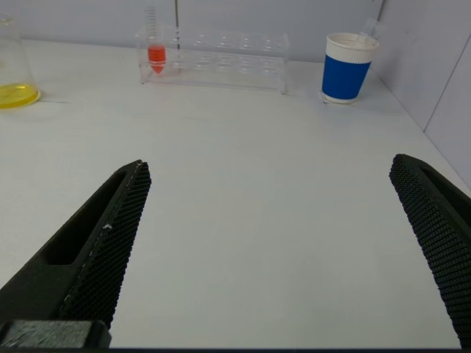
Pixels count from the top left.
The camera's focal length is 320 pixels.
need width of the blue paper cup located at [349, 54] 6 cm.
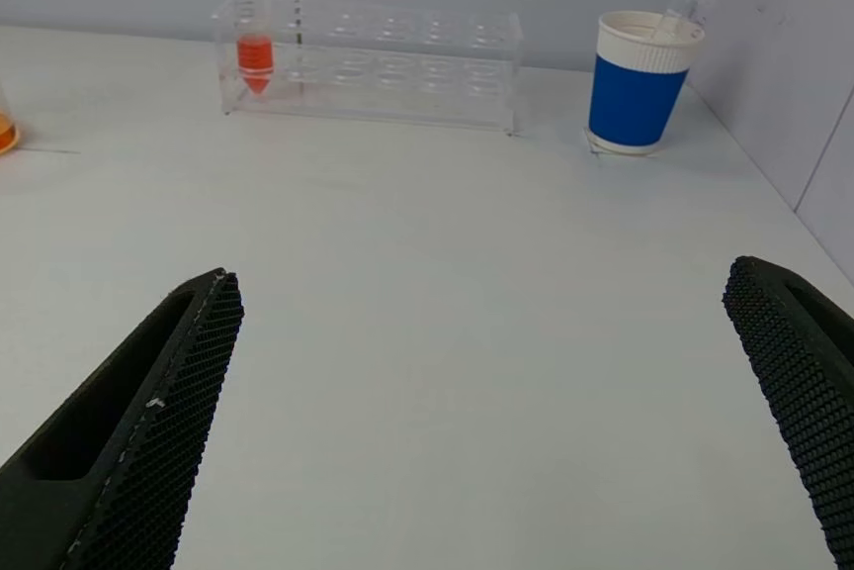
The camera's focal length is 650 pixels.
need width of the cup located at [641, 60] 6 cm.
